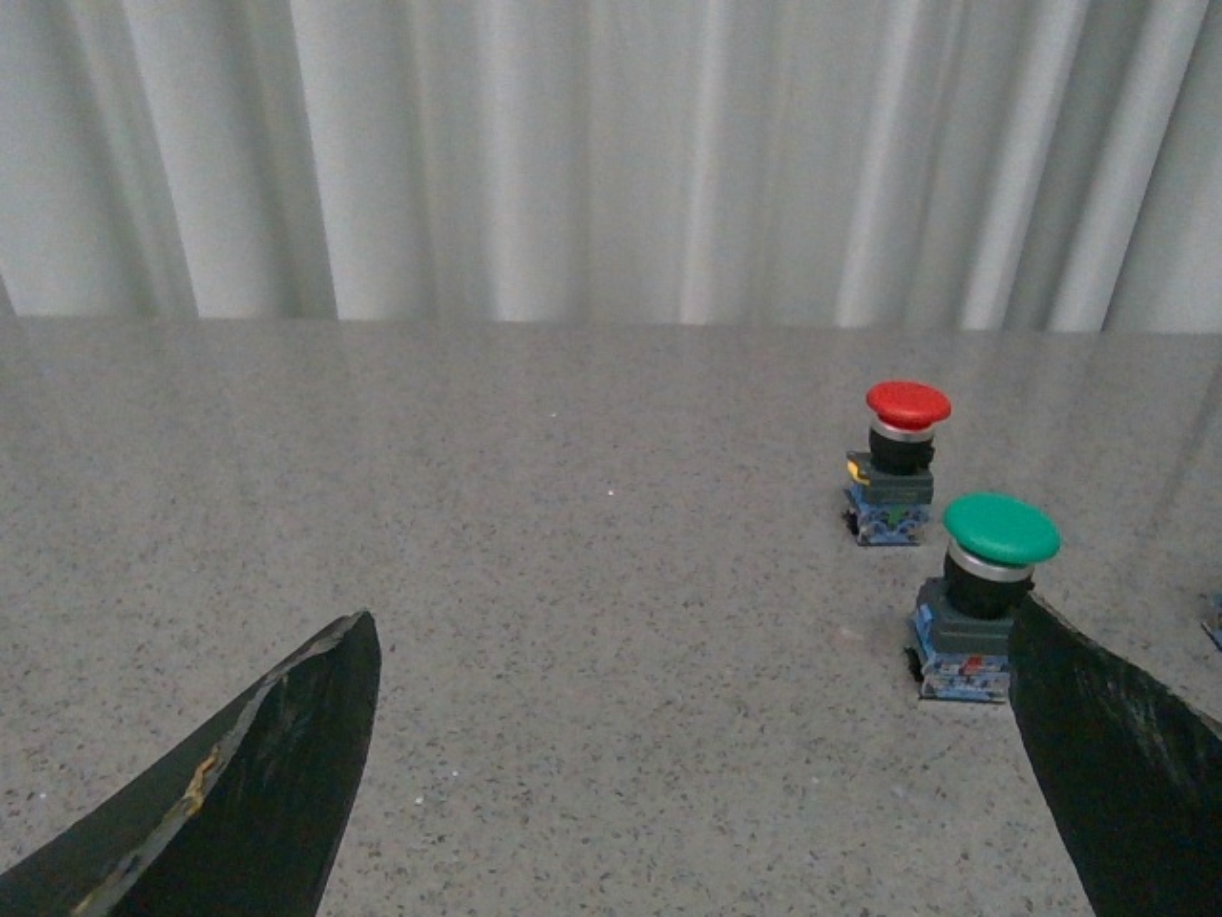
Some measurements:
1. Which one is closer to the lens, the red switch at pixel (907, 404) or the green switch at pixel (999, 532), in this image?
Closer: the green switch
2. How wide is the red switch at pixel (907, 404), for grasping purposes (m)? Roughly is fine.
I'd estimate 0.04 m.
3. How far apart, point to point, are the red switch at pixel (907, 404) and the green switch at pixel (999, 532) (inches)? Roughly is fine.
4 in or so.
